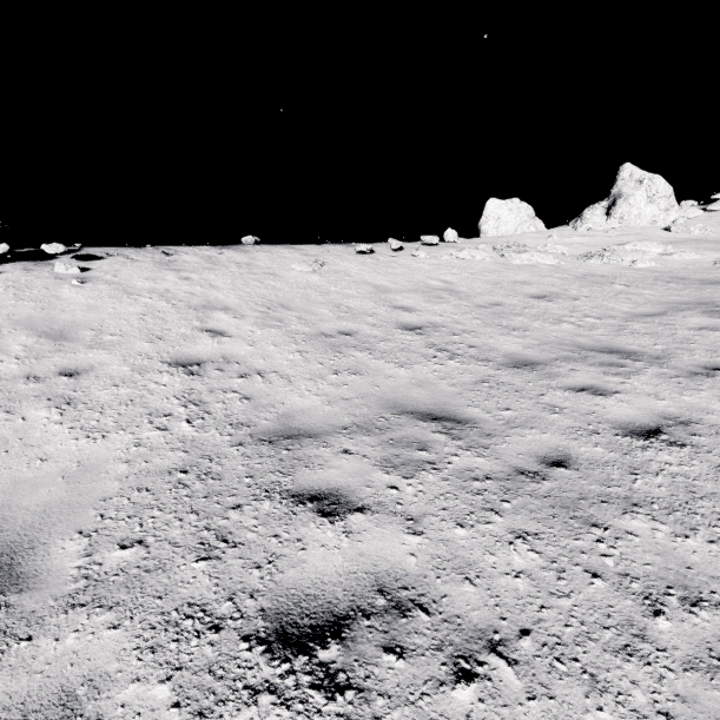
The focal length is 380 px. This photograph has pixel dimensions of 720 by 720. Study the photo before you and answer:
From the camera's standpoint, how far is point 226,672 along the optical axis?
1996 millimetres

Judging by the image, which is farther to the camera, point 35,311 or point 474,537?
point 35,311

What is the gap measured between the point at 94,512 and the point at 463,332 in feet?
20.6

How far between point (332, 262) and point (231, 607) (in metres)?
10.5

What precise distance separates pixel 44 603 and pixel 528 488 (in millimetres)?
3592

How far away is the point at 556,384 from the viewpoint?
5430 mm

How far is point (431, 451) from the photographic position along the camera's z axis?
12.8 feet

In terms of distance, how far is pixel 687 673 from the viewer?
79.1 inches

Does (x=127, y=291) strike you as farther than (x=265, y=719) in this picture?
Yes

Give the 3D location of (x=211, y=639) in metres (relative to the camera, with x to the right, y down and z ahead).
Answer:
(-0.83, 1.57, 2.15)

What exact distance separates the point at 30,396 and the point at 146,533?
288 centimetres

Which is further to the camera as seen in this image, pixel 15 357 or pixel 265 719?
pixel 15 357

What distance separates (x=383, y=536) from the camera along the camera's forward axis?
2832 mm

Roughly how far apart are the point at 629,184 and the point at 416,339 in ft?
51.4

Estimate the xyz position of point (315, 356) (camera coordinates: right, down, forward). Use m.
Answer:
(-0.71, -0.06, 6.01)

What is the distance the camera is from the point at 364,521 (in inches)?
117

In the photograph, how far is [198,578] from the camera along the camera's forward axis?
2501mm

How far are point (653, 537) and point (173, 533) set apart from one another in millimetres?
3596

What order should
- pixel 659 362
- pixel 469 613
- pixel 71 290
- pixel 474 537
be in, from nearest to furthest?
1. pixel 469 613
2. pixel 474 537
3. pixel 659 362
4. pixel 71 290

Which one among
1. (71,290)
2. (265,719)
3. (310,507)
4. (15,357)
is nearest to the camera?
(265,719)

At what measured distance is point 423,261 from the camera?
12.3 meters

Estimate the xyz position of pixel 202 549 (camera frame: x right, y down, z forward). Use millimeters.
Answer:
(-1123, 1347, 2707)

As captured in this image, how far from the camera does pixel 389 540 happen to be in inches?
110
